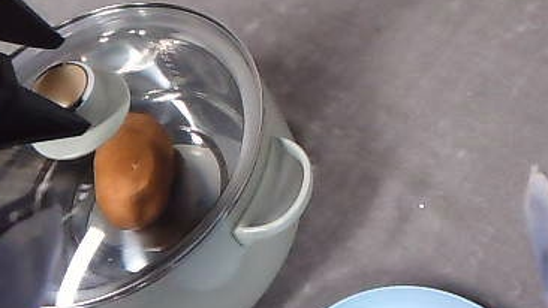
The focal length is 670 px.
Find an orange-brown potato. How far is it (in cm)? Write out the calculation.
Location: (135, 159)
Edge pixels: (134, 114), (134, 229)
Span in pixels = 229 - 114 = 115 px
Real span ≈ 8.5 cm
Depth = focal length * real span / span in pixels = 670 * 8.5 / 115 = 49.5 cm
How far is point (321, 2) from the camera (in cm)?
67.2
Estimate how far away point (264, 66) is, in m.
0.64
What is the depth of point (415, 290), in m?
0.46
